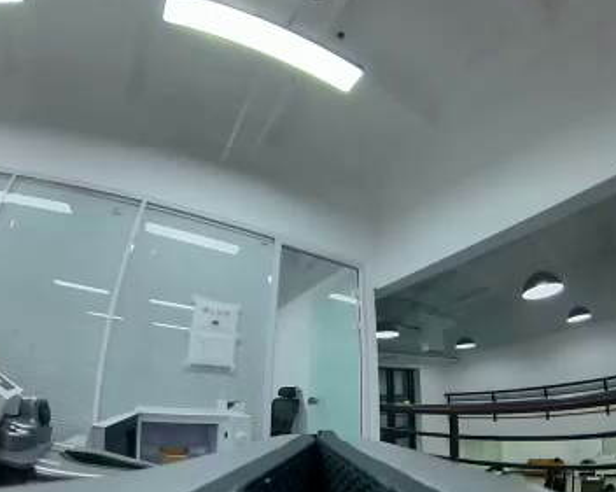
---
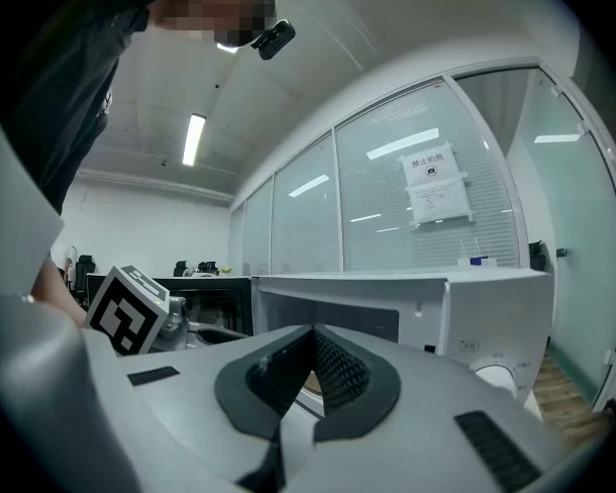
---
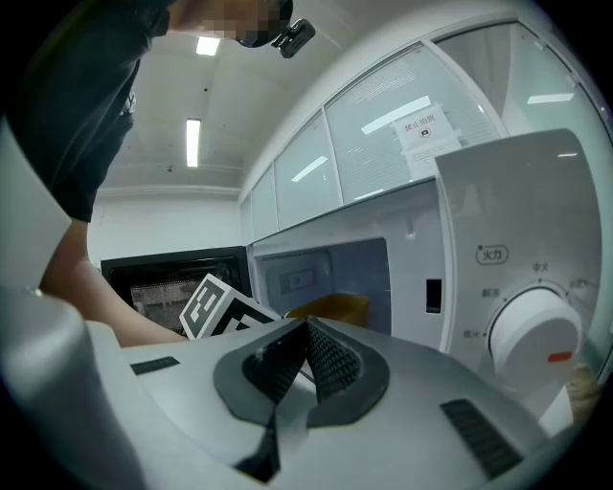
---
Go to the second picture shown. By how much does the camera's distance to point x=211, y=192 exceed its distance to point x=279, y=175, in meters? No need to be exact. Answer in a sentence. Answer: The depth of point x=211, y=192 exceeds that of point x=279, y=175 by 1.2 m.
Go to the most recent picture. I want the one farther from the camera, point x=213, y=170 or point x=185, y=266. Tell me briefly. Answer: For point x=213, y=170 versus point x=185, y=266, the deeper object is point x=213, y=170.
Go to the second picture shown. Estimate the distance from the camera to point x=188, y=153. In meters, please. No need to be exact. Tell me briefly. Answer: Point x=188, y=153 sits 2.0 m from the camera.
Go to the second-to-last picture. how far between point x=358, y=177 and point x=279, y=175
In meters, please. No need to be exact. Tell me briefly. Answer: distance from point x=358, y=177 to point x=279, y=175 is roughly 1.3 m
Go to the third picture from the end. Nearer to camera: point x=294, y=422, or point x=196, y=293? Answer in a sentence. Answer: Comparing point x=294, y=422 and point x=196, y=293, the smaller distance from the camera belongs to point x=196, y=293.
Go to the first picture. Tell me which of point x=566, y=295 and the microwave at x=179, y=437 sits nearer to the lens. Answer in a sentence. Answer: Of point x=566, y=295 and the microwave at x=179, y=437, the lower depth value goes to the microwave at x=179, y=437.
